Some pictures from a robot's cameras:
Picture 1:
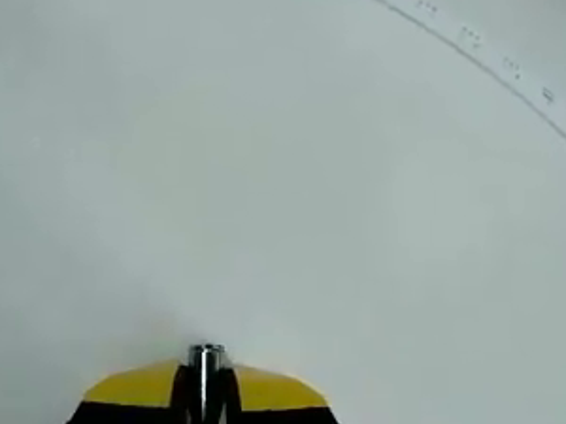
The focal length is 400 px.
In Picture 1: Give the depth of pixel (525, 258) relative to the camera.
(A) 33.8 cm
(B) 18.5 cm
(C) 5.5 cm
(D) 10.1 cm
B
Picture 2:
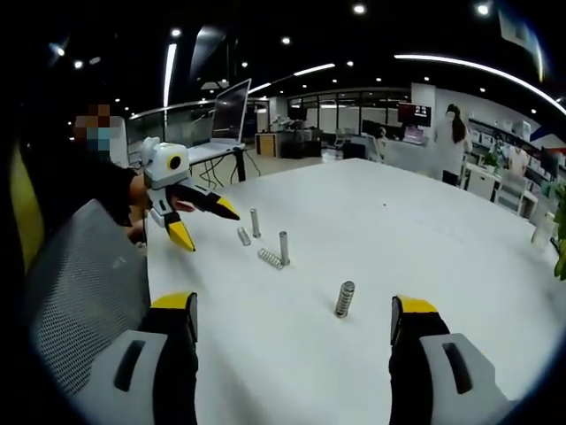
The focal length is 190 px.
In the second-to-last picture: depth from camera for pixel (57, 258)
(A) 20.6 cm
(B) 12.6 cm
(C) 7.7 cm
B
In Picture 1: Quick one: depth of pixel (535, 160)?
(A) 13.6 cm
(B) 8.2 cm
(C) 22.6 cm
C
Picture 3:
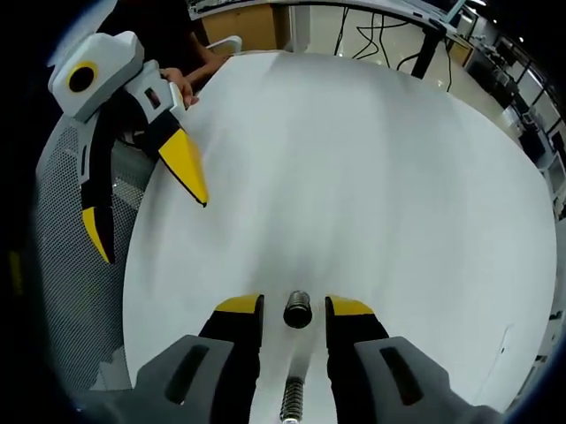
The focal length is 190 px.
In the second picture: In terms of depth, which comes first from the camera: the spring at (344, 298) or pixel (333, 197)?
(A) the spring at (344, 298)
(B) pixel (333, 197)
A
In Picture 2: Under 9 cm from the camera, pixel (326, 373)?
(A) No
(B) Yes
A
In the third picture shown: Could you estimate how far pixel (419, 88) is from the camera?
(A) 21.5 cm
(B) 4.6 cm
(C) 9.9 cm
A
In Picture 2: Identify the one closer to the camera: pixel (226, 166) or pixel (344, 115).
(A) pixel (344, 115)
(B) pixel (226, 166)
B
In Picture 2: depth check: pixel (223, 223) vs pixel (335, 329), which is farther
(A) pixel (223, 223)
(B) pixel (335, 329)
A
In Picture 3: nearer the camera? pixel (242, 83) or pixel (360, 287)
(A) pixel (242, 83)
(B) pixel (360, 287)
B
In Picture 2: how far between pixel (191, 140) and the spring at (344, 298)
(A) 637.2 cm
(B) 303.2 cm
A
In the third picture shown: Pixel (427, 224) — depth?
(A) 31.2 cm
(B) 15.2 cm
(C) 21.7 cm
B
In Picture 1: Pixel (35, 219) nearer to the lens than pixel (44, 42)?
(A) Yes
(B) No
A
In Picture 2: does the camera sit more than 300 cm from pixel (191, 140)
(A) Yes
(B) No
A
